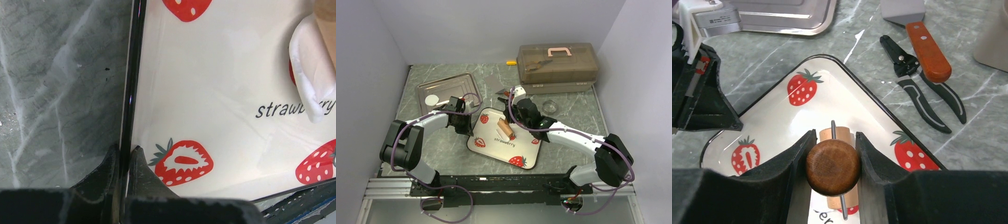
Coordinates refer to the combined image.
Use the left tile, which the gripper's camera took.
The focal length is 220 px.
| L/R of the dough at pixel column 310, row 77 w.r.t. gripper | Right |
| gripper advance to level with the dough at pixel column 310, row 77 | 6.0 centimetres |
